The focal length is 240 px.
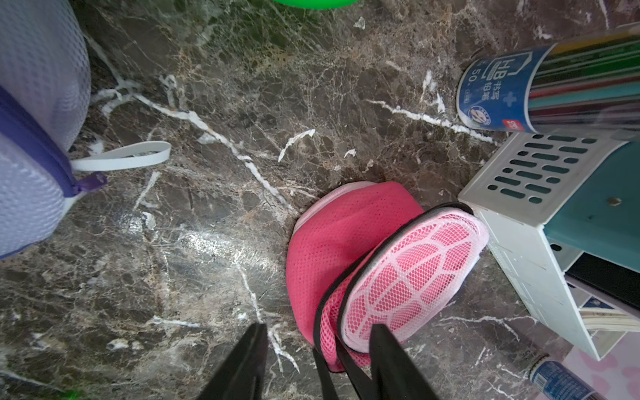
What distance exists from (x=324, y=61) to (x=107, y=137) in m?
0.173

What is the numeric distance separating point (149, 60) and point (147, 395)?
0.963 ft

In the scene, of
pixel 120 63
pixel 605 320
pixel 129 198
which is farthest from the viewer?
pixel 605 320

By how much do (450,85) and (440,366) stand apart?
396mm

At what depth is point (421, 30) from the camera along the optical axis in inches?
8.74

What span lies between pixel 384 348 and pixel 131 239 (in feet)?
0.698

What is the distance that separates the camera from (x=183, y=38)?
17.0 centimetres

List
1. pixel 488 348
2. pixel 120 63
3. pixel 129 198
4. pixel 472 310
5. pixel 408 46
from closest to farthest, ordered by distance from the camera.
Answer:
pixel 120 63 < pixel 129 198 < pixel 408 46 < pixel 472 310 < pixel 488 348

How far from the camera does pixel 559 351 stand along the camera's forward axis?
1.725 ft

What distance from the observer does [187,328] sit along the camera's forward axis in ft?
0.779

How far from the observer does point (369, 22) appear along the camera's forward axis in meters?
0.206

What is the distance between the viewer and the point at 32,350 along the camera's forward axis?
200mm

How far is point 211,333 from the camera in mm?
248

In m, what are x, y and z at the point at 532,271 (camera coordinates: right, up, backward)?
(0.256, -0.081, -0.296)

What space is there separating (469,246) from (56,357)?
13.97 inches

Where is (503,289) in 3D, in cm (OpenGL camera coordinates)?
(29.1, -13.3, -38.7)

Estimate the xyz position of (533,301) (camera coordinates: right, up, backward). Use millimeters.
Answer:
(325, -145, -372)

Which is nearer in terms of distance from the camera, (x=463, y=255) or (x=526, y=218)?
(x=463, y=255)

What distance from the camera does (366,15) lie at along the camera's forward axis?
8.02 inches

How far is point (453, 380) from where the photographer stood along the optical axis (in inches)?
16.66

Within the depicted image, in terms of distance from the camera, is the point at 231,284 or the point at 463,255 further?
the point at 231,284

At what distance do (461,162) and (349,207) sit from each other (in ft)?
0.540

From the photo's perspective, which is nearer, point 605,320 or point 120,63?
point 120,63
